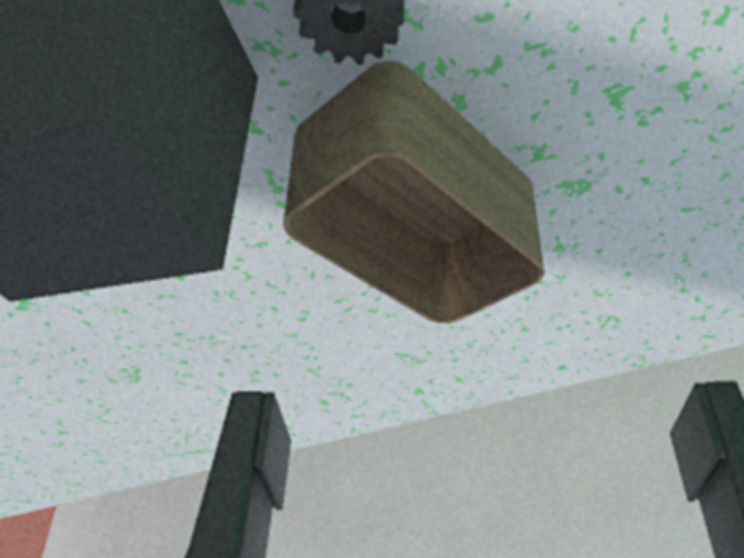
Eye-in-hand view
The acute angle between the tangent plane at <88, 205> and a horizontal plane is 0 deg.
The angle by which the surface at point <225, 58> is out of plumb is 0 deg.
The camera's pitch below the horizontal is 36 deg.
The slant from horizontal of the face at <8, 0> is 90 deg.
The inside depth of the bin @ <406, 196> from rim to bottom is 1.4 inches.
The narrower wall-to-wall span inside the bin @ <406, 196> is 1.7 inches.
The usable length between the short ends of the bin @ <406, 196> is 2.9 inches.
